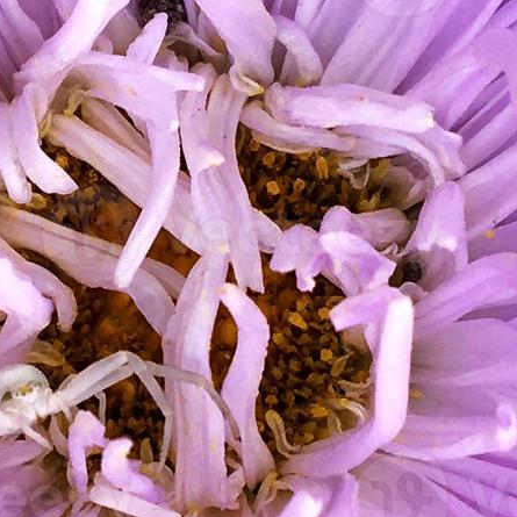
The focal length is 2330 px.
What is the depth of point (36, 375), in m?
0.143
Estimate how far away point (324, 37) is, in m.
0.149
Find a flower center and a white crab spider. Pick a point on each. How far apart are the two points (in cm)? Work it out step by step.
Flower center: pixel (293, 313), depth ≈ 15.0 cm
White crab spider: pixel (42, 401), depth ≈ 14.2 cm
Offset in the image plane ≈ 1.6 cm
Depth offset = 15.0 − 14.2 = 0.8 cm
Straight-line distance = √(offset in the image plane² + depth offset²) = √(1.6² + 0.8²) = 1.8 cm
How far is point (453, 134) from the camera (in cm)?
14.5
